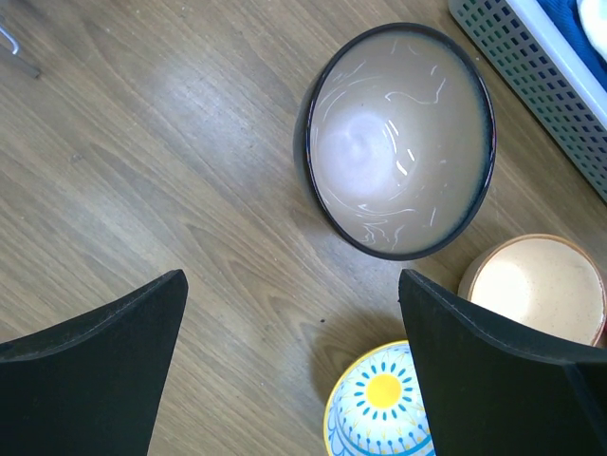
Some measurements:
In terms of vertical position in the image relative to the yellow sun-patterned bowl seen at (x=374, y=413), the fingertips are further up.
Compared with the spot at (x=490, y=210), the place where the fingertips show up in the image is lower.
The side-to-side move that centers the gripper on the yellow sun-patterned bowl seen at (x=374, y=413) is 0.07 meters right.
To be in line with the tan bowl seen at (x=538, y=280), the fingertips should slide 0.21 meters right.
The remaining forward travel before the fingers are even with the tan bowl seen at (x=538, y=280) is 0.09 meters.
